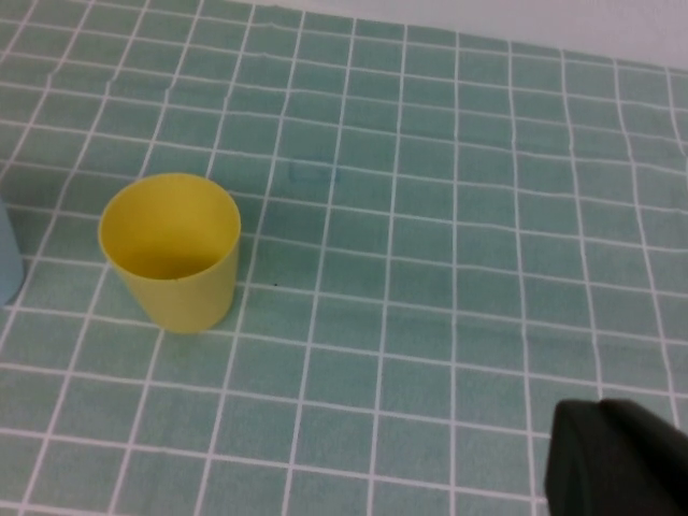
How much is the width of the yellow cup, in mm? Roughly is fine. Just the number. 76
